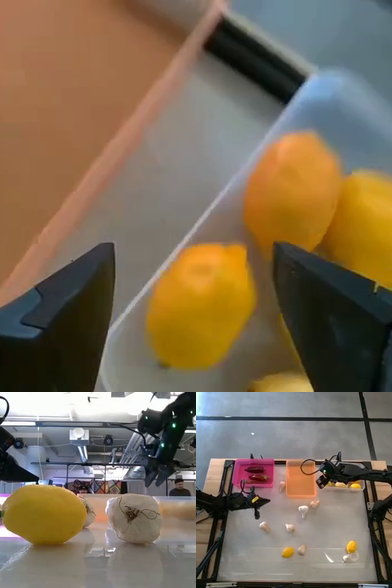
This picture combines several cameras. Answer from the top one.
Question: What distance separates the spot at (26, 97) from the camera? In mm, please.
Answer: Approx. 219 millimeters.

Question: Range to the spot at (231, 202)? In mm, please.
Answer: Approx. 230 millimeters.

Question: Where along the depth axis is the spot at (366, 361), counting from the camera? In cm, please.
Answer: Approx. 6.7 centimeters.

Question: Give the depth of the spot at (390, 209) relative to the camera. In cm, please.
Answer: Approx. 20.1 centimeters.

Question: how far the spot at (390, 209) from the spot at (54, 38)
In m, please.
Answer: Approx. 0.233 meters.

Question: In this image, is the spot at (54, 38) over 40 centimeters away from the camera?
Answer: No.

